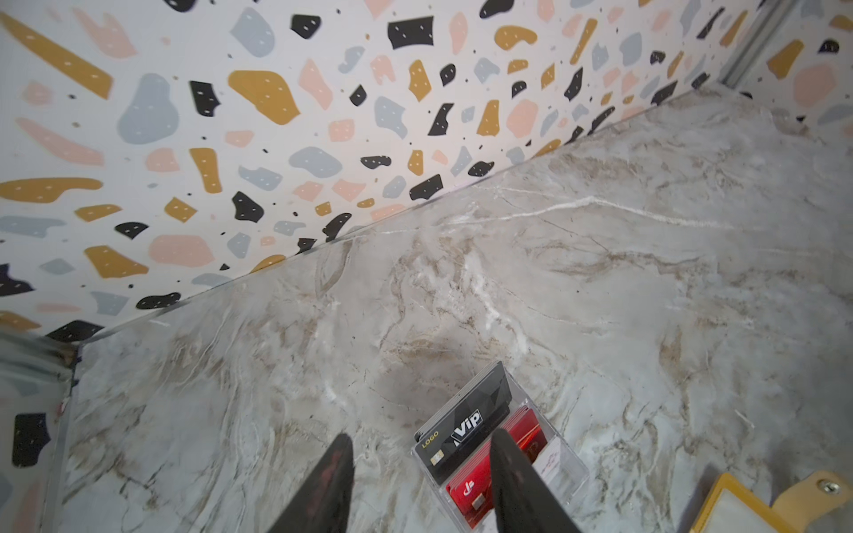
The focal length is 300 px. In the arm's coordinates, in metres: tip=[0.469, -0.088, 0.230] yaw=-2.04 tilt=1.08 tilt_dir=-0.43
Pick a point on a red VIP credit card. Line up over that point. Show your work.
Red VIP credit card: pixel (469, 487)
Where the gripper would land: (433, 486)
Gap right in the picture ≈ 0.027 m
Gap up in the picture ≈ -0.001 m
Picture right, in the arm's axes = (cos(yaw), sin(yaw)) = (cos(-2.04), sin(-2.04)) = (-0.452, -0.892)
Picture up, in the arm's axes = (-sin(yaw), cos(yaw)) = (0.892, -0.452)
Move = gap right × picture right + gap up × picture up = 0.027 × (-0.452, -0.892) + (-0.001) × (0.892, -0.452) = (-0.013, -0.024) m
Goal = tip + move = (0.469, -0.088) + (-0.013, -0.024) = (0.456, -0.112) m
Distance to move = √((-0.013)² + (-0.024)²) = 0.027 m
Lined up before the move (within 0.02 m)? 0.027 ≥ 0.02, so no
